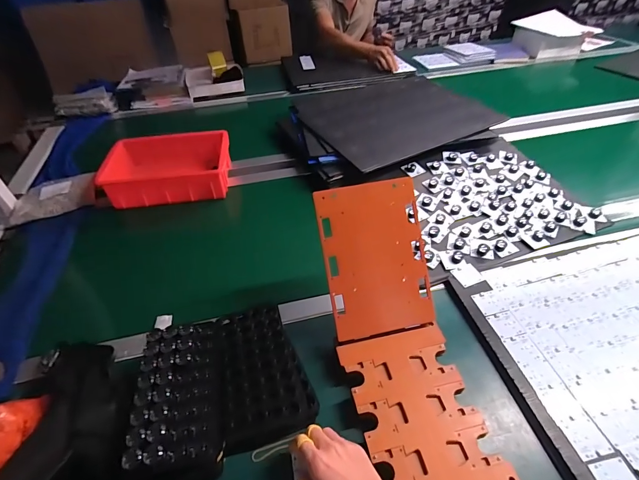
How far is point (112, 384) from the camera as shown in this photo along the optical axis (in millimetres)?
496

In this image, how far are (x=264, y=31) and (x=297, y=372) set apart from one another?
7.715ft

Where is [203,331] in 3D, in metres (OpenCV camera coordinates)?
(-0.185, 0.146, 0.565)

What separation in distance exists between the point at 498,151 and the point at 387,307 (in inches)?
24.08

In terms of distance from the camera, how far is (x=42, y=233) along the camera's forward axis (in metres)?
0.786

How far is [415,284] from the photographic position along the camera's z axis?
555 mm

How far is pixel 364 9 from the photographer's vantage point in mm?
1539

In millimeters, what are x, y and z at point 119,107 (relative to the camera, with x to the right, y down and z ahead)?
(-670, -443, 1189)

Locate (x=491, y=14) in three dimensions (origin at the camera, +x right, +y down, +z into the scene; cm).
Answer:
(105.6, -138.0, 217.0)

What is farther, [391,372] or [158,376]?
[391,372]

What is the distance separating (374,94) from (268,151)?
19.86 inches

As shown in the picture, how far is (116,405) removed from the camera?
1.562ft

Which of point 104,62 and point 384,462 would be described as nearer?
point 384,462

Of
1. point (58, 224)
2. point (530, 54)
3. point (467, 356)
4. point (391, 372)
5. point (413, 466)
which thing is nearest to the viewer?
point (413, 466)

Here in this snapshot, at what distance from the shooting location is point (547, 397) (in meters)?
0.500

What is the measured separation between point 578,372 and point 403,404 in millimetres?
271

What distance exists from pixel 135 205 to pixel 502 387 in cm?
83.4

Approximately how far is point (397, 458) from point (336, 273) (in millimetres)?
254

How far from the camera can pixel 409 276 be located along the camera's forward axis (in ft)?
1.826

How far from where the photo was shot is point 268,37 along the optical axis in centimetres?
231.7

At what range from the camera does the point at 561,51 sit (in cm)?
133.8

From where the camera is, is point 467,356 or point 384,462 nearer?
point 384,462

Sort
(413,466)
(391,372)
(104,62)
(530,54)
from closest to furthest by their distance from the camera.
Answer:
(413,466), (391,372), (530,54), (104,62)
